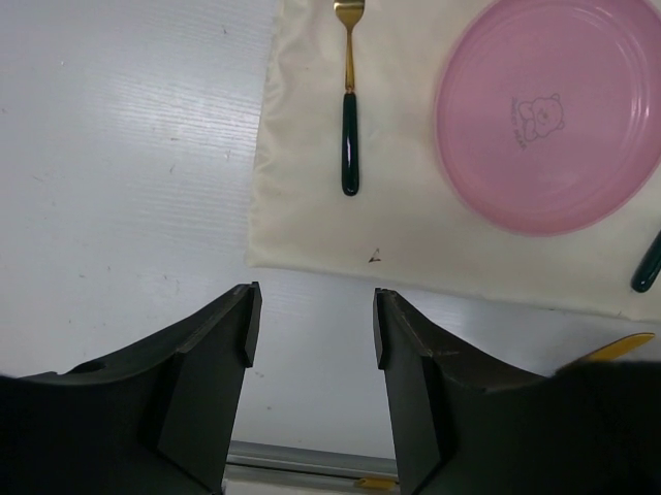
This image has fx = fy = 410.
fingers to the cloth near (405, 231) how far
(A) 13 centimetres
(B) 23 centimetres
=> B
How far am I from the round glossy pink plate near (549, 100), measured at the fingertips?
(A) 30 centimetres
(B) 45 centimetres
=> A
